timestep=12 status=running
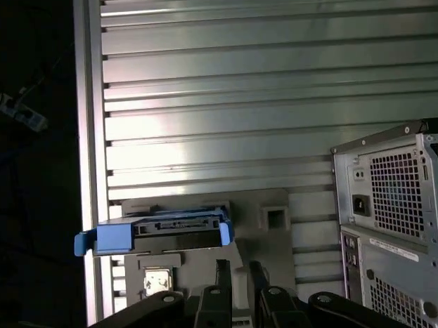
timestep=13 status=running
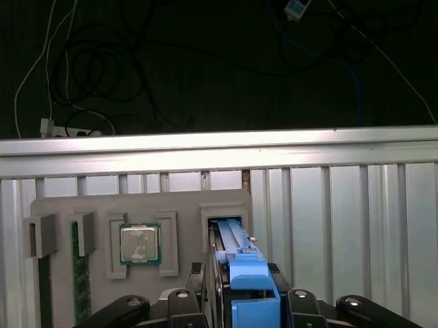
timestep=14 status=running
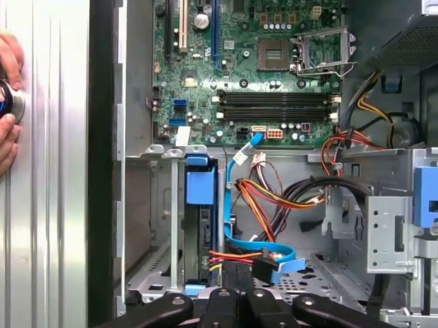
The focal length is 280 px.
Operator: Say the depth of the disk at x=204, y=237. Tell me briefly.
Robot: About 23.3 cm.
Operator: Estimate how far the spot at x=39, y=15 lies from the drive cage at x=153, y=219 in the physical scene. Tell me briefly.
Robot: ~33.2 cm
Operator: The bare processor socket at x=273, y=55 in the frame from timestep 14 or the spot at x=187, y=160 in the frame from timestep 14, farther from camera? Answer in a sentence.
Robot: The bare processor socket at x=273, y=55 in the frame from timestep 14 is the more distant one.
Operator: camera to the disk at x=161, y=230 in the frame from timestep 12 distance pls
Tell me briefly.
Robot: Roughly 21.2 cm from the viewpoint.
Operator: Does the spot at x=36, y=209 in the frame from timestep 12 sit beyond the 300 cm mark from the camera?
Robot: nope
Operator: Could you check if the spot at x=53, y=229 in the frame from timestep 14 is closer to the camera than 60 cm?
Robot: yep
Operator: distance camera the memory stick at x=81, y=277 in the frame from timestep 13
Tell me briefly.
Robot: 24.1 cm or so.
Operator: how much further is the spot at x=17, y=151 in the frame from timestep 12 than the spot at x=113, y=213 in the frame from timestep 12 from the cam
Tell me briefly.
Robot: Estimated 83.5 cm.
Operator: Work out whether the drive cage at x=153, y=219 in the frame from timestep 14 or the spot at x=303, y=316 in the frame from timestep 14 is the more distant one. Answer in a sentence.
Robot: The drive cage at x=153, y=219 in the frame from timestep 14 is further.
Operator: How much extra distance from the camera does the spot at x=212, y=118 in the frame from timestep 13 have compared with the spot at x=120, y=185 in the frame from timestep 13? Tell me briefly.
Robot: 83.8 cm.
